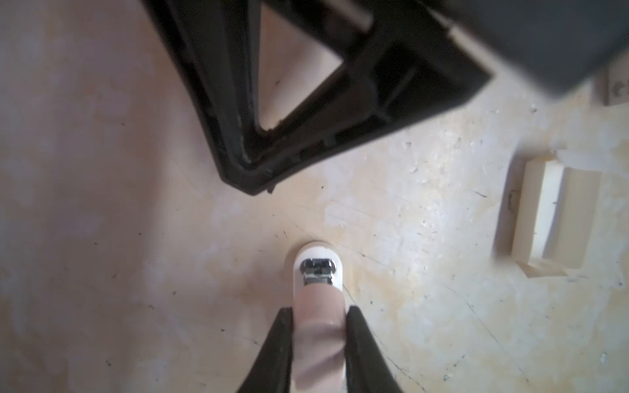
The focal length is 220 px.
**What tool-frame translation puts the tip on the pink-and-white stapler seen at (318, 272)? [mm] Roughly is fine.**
0 mm right / 9 mm up / 18 mm forward

